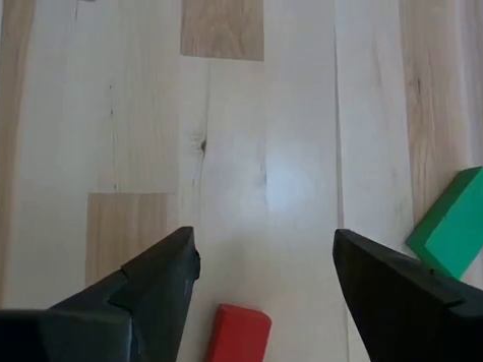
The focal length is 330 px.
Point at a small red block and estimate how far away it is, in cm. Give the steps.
Position in the image: (237, 334)
Edge pixels: (211, 333), (266, 344)
Apparent size = √((266 − 211)² + (344 − 333)²) = 56 px
True size ≈ 2.6 cm
Depth = focal length × true size / apparent size = 330 × 2.6 / 56 = 15.3 cm
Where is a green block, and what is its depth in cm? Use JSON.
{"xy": [461, 221], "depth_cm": 17.7}
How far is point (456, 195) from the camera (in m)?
0.182
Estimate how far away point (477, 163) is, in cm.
20.0
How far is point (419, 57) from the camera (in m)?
0.201
